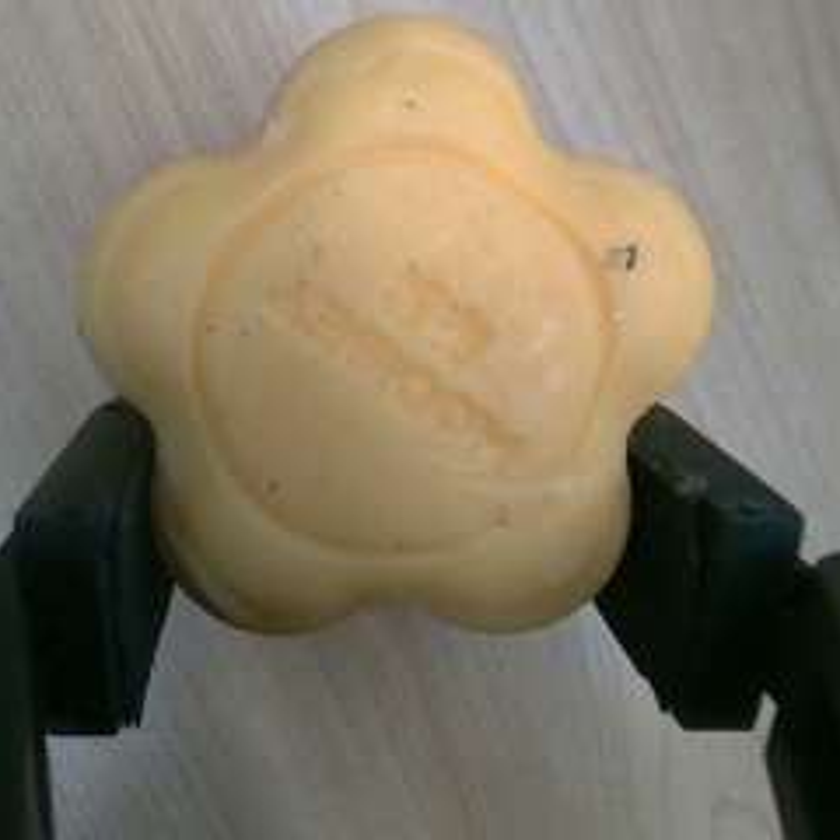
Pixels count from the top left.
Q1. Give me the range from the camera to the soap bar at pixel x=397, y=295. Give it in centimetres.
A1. Its depth is about 6.7 centimetres.

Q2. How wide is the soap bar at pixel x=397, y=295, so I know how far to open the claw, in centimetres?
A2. About 6.0 centimetres, judging by the image.

